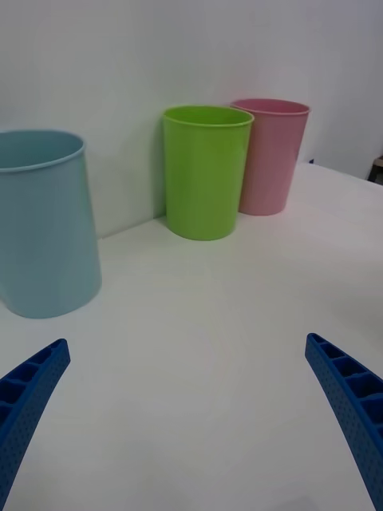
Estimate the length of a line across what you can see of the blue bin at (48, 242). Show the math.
Actual size: about 26.4 cm
Edges: (50, 130), (50, 316)
Apparent size = 316 - 130 = 186 px
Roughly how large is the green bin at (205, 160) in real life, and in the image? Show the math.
Actual size: about 25.8 cm
Edges: (204, 240), (208, 106)
Apparent size = sqrt((208 - 204)^2 + (240 - 106)^2) = 134 px
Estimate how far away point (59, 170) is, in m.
0.349
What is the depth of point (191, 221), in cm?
60.6
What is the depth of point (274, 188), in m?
0.676
